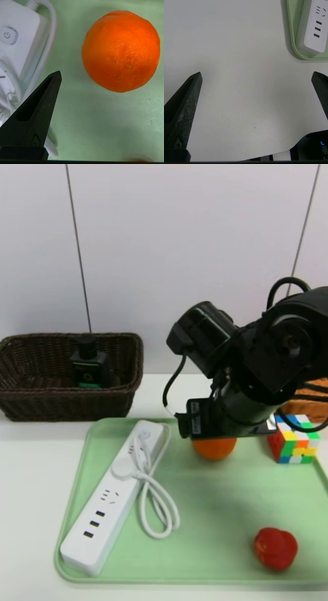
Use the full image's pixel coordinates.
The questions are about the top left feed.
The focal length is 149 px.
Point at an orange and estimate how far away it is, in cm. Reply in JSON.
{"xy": [121, 51], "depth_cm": 12.2}
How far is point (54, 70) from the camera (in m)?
0.192
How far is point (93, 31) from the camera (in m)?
0.131
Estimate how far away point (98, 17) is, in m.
0.183
